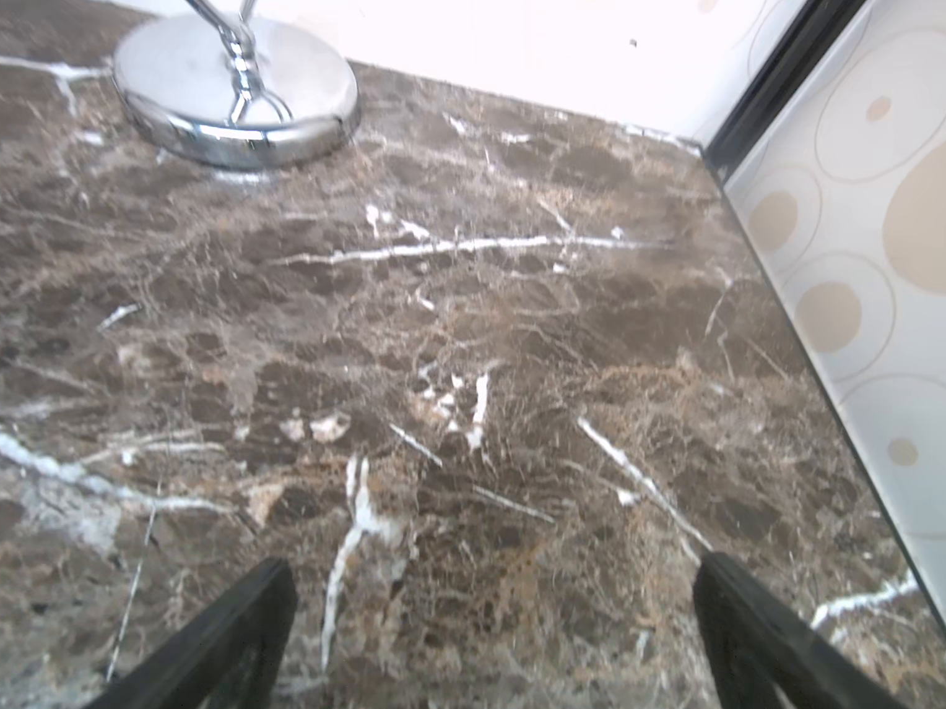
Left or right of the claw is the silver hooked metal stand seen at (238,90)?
Confirmed: left.
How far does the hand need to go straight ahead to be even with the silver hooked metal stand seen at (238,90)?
Around 241 mm to go.
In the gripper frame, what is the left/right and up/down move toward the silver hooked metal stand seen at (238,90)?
Go 167 mm left and 102 mm up.
